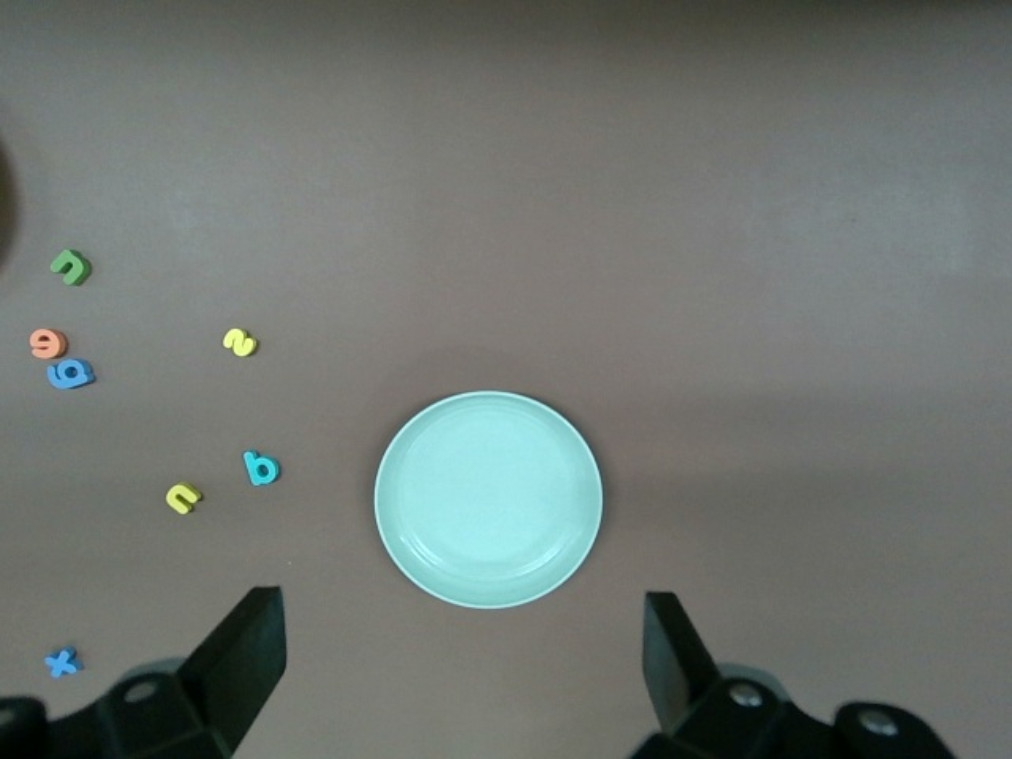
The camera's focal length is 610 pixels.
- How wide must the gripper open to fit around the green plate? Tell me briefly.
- The span of the green plate from edge to edge is 20.0 cm.
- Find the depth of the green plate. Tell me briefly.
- The camera sees the green plate at a depth of 55.3 cm.
